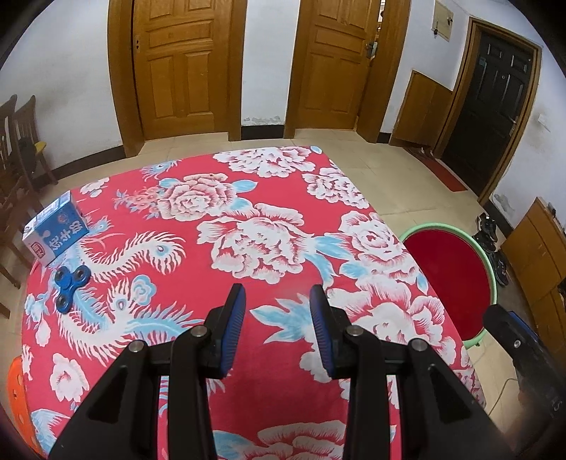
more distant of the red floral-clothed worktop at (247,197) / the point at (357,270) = red floral-clothed worktop at (247,197)
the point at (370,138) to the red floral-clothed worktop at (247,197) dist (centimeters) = 206.7
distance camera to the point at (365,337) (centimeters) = 7.2
